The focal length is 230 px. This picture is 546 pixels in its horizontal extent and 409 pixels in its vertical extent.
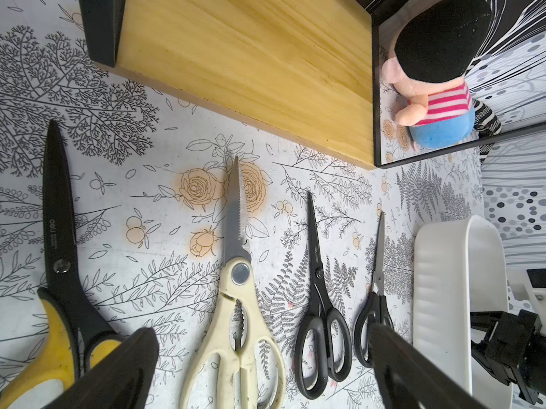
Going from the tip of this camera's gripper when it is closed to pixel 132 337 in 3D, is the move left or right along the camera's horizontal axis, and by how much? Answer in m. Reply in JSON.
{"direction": "left", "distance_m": 0.045}

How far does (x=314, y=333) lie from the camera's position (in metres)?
0.22

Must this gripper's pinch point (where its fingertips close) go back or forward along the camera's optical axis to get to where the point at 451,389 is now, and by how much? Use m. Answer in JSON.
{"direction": "back", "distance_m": 0.031}

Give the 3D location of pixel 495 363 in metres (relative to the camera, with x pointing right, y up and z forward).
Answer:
(0.272, -0.183, 0.300)

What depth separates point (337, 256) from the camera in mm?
255

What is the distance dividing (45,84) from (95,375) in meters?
0.14

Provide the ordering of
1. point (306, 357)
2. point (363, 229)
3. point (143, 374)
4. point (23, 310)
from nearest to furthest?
point (143, 374) < point (23, 310) < point (306, 357) < point (363, 229)

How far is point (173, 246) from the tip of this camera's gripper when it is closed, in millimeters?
90

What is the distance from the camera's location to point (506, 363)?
0.29 metres

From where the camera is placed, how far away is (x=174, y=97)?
0.536 ft

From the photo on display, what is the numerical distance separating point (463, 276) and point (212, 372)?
12.01 inches

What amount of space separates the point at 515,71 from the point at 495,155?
249mm

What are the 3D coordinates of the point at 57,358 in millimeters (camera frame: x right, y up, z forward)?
(-107, -71, 107)

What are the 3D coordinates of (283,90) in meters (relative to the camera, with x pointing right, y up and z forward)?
(0.009, 0.098, 0.214)

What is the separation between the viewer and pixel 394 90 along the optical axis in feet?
1.19

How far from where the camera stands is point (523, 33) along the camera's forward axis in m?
0.39

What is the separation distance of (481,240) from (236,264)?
0.41 meters

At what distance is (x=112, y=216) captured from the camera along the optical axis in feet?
0.44

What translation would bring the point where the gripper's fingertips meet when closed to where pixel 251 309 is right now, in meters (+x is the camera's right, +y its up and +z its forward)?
(-0.011, -0.024, 0.079)

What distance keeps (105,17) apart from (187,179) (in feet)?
0.30

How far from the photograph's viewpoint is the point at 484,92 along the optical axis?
0.51 m

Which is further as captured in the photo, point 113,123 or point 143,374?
point 113,123

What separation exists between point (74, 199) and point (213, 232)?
0.284ft

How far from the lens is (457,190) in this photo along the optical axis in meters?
0.49

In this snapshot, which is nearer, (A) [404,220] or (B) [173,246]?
(B) [173,246]

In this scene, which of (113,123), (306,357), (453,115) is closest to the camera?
(113,123)

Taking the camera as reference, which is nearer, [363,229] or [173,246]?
[173,246]
